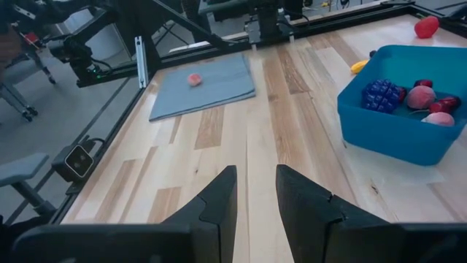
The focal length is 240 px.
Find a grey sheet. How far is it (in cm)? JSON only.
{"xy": [228, 86], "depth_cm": 53.3}
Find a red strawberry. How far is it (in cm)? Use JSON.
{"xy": [427, 25], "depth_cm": 49.2}
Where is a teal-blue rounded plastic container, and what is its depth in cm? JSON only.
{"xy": [392, 134], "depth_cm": 27.0}
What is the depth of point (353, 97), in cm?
33.3
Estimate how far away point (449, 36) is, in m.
0.485
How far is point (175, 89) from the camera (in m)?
0.588
